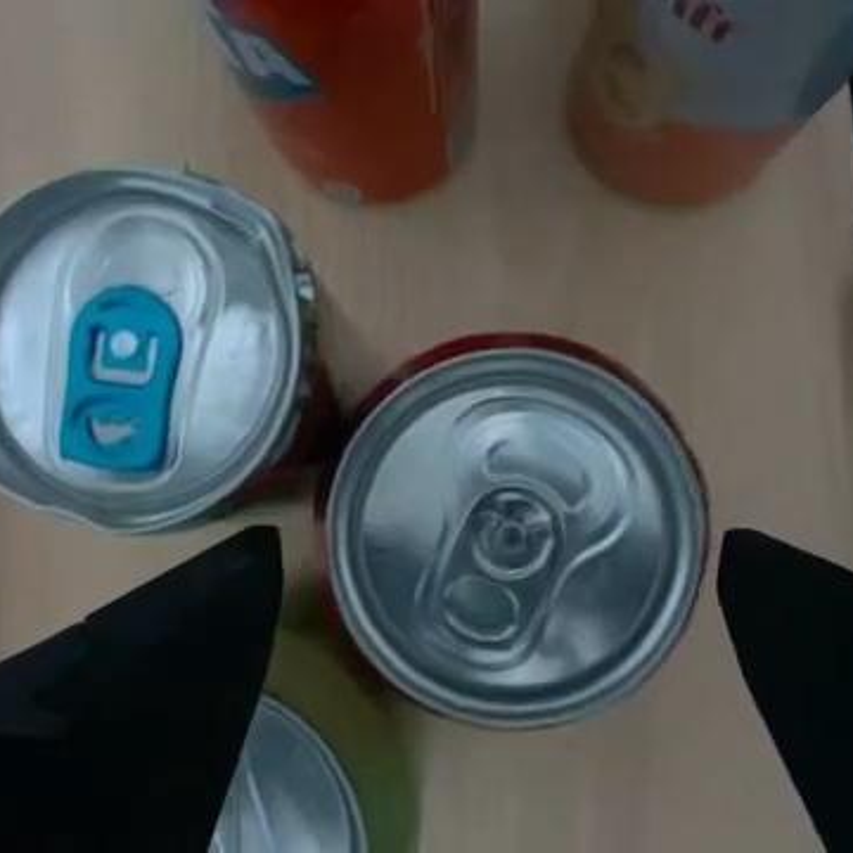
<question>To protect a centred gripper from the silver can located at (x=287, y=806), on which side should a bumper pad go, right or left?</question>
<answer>left</answer>
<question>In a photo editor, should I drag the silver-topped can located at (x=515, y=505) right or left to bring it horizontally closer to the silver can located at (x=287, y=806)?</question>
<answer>left</answer>
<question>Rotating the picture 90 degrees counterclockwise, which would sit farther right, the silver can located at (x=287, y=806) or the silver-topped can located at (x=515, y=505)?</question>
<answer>the silver can</answer>
